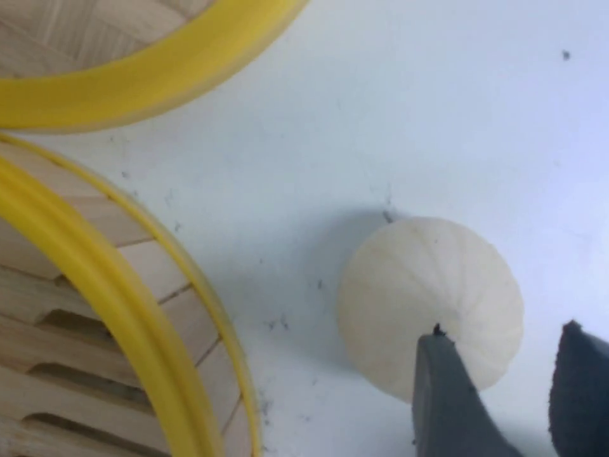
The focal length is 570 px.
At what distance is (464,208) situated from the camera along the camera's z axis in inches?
7.18

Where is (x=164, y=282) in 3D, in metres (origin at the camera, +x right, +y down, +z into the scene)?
(-0.038, 0.015, 0.154)

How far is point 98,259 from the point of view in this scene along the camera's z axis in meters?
0.125

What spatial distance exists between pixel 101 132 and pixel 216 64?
0.157ft

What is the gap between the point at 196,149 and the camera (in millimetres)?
187

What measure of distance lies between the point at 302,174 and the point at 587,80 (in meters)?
0.090

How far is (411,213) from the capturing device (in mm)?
183

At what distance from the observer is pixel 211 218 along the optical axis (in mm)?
188

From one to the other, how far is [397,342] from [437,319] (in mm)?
13

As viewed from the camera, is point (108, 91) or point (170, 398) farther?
point (108, 91)

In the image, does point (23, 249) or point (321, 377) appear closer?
point (23, 249)

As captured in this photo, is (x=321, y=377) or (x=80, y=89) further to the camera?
(x=321, y=377)

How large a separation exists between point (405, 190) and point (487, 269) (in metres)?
0.043

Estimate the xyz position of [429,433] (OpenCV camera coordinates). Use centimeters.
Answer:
(1.8, 3.0, 8.5)

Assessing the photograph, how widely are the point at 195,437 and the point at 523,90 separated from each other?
138 mm

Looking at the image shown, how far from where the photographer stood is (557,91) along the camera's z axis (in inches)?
7.06

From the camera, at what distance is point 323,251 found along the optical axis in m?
0.186

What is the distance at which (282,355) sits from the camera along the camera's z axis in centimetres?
18.7

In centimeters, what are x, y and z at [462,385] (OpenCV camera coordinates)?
(2.6, 2.6, 9.8)

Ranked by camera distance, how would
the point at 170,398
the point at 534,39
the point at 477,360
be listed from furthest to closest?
the point at 534,39, the point at 477,360, the point at 170,398

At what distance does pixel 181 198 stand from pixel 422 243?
0.265 ft

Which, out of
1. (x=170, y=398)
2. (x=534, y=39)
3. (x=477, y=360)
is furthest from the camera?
(x=534, y=39)

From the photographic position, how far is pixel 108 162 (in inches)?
7.40
